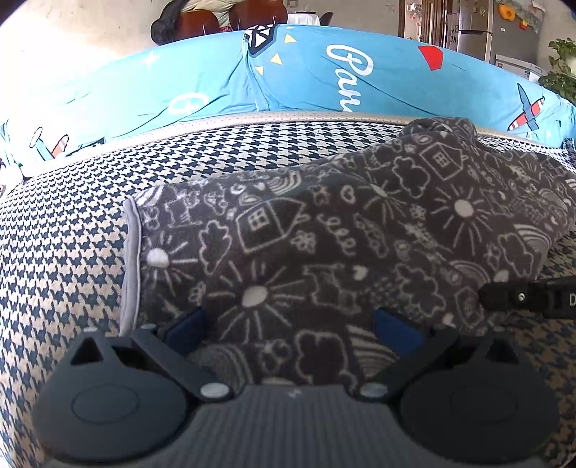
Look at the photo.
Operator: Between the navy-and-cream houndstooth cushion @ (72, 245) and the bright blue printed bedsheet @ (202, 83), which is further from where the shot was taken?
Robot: The bright blue printed bedsheet, by depth.
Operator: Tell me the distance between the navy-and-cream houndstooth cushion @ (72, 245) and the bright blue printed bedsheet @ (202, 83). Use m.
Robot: roughly 0.329m
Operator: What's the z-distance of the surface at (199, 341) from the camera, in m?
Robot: Approximately 0.121m.
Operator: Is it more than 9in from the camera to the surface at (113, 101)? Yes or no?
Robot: Yes
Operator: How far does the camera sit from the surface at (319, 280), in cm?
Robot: The camera is 15.2cm from the surface at (319, 280).
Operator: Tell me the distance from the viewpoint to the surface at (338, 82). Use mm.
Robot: I'd say 388mm.
